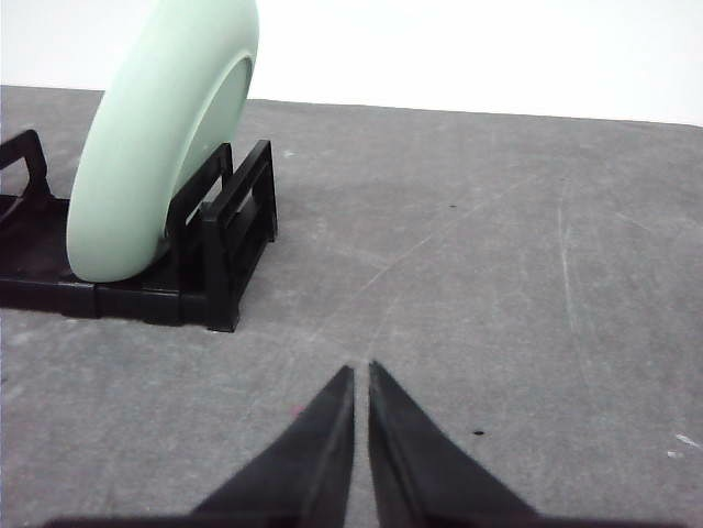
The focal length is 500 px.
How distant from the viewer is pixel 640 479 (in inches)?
9.02

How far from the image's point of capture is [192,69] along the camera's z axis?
221mm

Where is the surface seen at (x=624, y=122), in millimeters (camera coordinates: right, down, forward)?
(349, -186, 662)

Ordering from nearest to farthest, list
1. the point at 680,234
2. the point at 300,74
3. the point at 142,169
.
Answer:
the point at 142,169 → the point at 680,234 → the point at 300,74

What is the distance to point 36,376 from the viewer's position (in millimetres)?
265

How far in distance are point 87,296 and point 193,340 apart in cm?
7.0

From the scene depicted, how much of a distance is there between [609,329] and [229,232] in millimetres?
243

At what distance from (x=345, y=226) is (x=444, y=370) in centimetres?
16.9

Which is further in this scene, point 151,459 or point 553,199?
point 553,199

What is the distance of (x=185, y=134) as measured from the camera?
0.233 meters

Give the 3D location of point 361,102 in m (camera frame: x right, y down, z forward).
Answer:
(0.001, -0.220, 0.686)

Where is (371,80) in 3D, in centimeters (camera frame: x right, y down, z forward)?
(1.4, -24.4, 66.9)

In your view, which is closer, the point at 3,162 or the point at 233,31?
the point at 233,31

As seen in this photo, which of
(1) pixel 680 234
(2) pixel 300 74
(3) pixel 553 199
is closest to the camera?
(1) pixel 680 234

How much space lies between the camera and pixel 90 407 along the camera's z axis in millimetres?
249

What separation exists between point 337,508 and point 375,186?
15.87 inches

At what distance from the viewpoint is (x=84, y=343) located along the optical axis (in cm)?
28.7

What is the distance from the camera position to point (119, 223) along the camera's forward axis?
9.07 inches

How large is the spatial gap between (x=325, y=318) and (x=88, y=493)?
151mm

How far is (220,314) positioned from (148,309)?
0.044 metres

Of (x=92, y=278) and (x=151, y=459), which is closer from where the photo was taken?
(x=151, y=459)

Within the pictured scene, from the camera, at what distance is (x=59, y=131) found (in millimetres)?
557

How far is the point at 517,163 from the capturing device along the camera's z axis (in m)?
0.535
